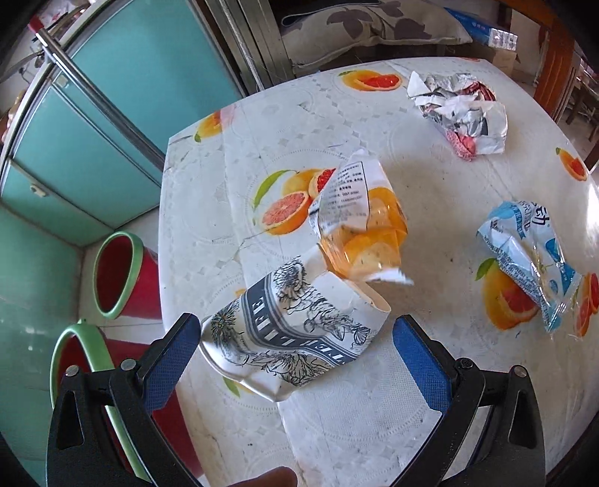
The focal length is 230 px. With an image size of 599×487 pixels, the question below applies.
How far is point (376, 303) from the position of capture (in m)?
0.089

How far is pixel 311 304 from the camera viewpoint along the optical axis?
0.092 meters

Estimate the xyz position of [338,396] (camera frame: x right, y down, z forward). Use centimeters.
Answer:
(2.6, 8.9, 11.3)

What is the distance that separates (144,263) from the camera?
19.29 inches

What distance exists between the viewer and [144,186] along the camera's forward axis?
0.697m

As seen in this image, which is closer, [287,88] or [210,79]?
[287,88]

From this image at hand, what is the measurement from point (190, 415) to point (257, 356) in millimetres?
101

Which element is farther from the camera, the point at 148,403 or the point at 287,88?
the point at 287,88

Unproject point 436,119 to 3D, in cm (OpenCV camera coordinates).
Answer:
(11.3, -10.1, 13.7)

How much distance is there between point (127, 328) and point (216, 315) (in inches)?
35.63

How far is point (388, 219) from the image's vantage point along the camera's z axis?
97mm

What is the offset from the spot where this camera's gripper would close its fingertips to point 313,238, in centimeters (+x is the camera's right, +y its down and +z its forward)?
(1.2, -4.0, 2.2)

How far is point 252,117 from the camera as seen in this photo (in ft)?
0.707

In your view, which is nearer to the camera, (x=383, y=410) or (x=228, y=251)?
(x=383, y=410)

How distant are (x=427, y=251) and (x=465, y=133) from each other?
0.315ft

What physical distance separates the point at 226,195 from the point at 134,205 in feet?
2.777

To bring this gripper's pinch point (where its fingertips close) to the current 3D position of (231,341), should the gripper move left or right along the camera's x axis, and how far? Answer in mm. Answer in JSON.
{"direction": "left", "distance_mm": 30}

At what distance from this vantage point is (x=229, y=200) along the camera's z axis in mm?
181

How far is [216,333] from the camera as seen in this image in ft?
0.343

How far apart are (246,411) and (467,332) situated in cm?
15.0

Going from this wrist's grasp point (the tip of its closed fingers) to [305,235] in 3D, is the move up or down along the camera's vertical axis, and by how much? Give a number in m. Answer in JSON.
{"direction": "up", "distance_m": 0.042}

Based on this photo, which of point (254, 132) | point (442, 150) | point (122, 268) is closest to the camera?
point (442, 150)

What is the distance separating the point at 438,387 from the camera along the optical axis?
6.0cm

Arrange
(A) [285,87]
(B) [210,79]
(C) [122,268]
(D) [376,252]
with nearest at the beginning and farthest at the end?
(D) [376,252] → (A) [285,87] → (B) [210,79] → (C) [122,268]

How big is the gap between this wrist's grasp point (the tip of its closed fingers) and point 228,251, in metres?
0.067

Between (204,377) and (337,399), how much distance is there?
0.092 m

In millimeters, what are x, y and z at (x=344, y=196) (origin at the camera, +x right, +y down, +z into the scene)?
(24, -24, 109)
